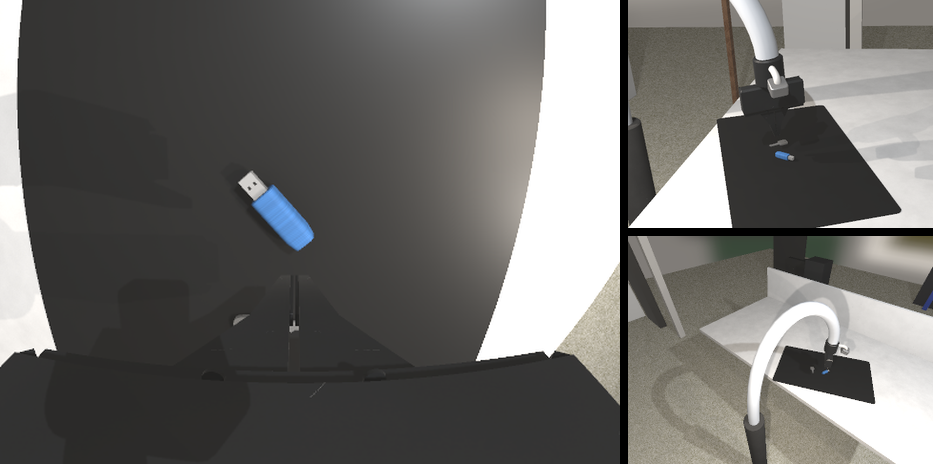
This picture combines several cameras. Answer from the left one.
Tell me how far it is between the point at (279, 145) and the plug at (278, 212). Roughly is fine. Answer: 3 centimetres
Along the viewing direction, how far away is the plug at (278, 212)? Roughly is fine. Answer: 17 centimetres
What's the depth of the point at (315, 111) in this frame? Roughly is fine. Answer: 17 centimetres
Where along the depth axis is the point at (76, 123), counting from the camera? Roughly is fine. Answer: 17 centimetres
